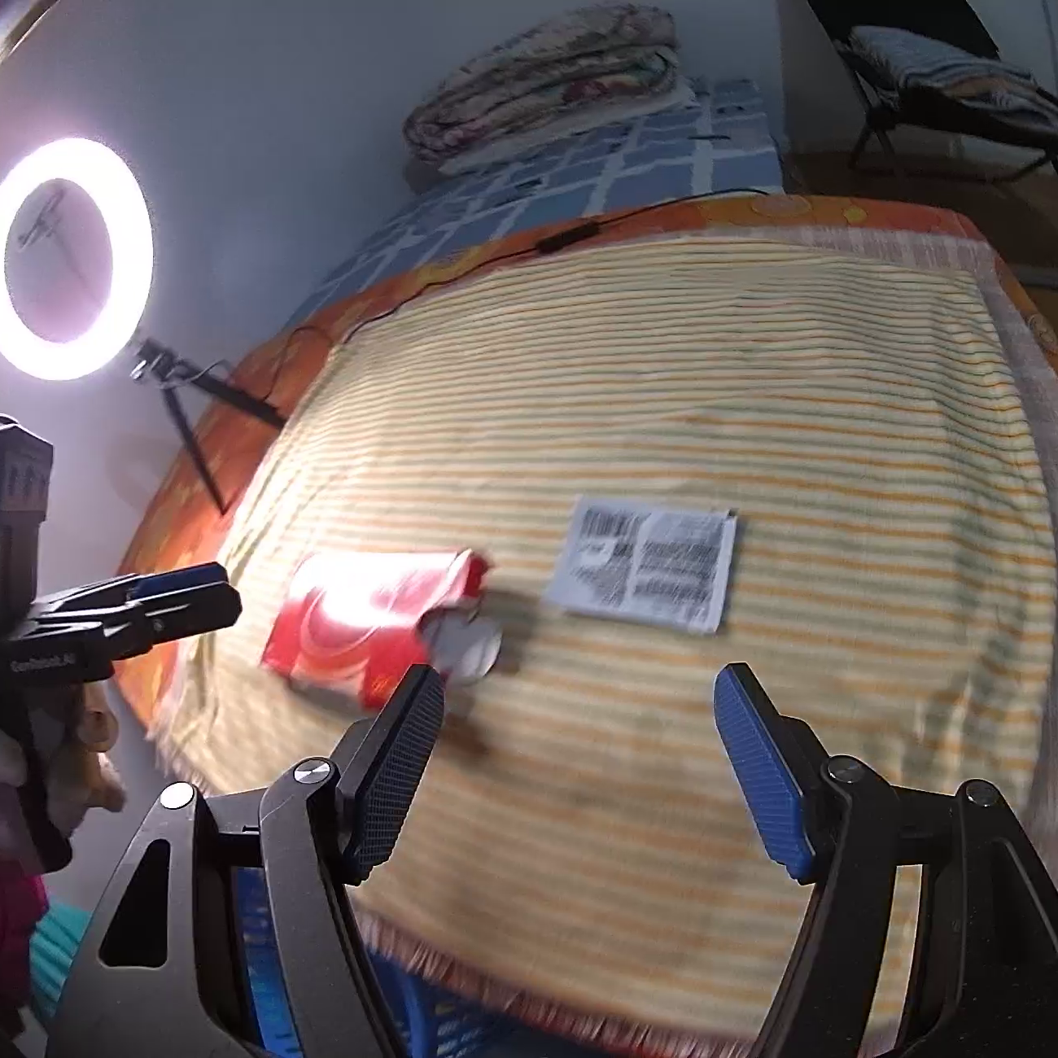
What's the minimum gripper opening that fits around the white printed paper packet? In centimetres, please. Return JSON.
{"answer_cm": 7.9}
How far into the scene is the white printed paper packet, counting from the camera? In centimetres, please. Return JSON.
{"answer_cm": 21.9}
